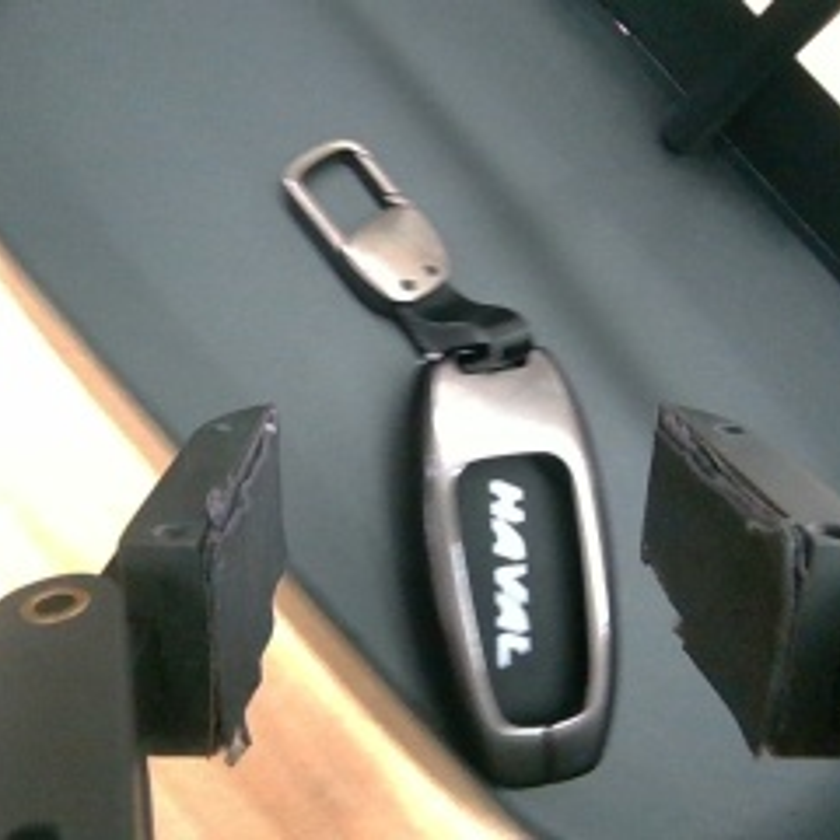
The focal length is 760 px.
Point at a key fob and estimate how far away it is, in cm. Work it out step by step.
Pixel: (512, 523)
Edge pixels: (500, 371), (537, 782)
Apparent size = sqrt((537 - 500)^2 + (782 - 371)^2) = 413 px
True size: about 8.1 cm
Depth = focal length * true size / apparent size = 760 * 8.1 / 413 = 14.9 cm
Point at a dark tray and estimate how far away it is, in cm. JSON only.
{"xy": [803, 313], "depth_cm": 18.8}
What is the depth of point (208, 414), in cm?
16.4
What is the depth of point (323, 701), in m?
0.157
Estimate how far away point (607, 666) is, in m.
0.150
